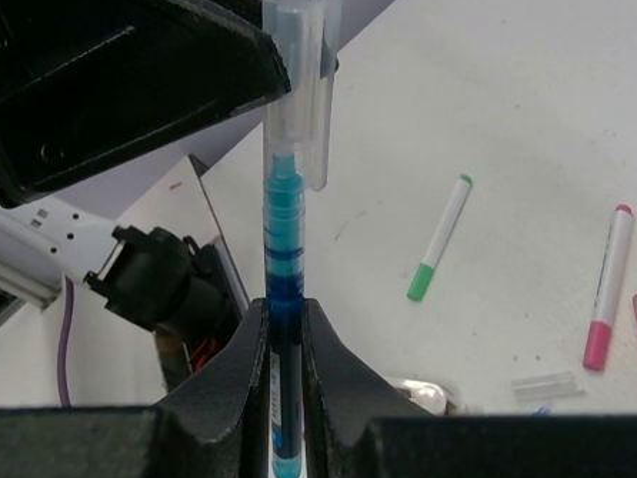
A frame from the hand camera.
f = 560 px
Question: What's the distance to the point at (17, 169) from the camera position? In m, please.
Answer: 0.131

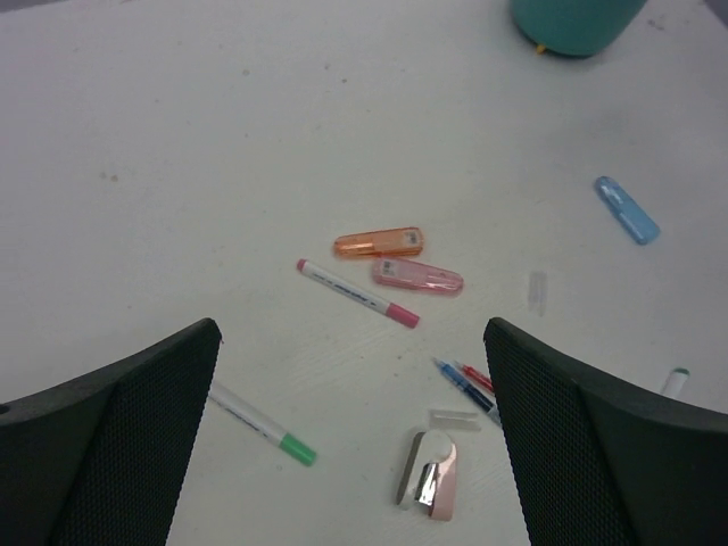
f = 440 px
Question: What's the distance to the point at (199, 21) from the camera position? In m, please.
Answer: 0.501

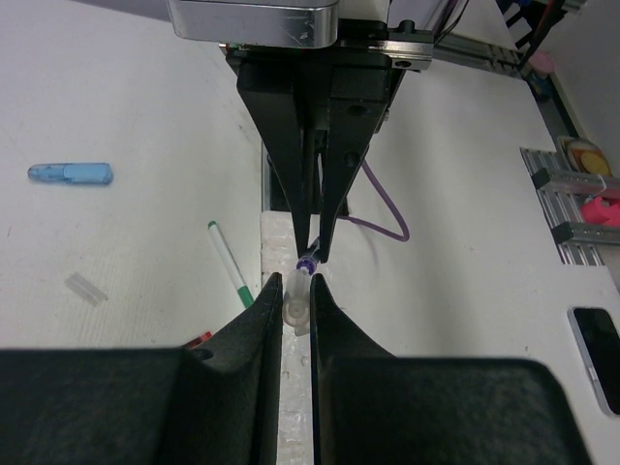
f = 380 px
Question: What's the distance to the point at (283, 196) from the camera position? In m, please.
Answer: 0.519

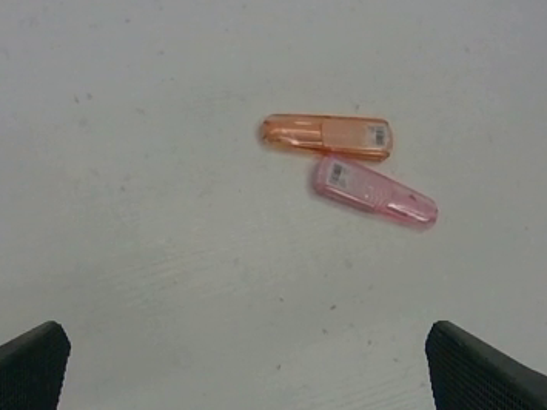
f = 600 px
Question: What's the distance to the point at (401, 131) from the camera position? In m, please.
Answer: 0.410

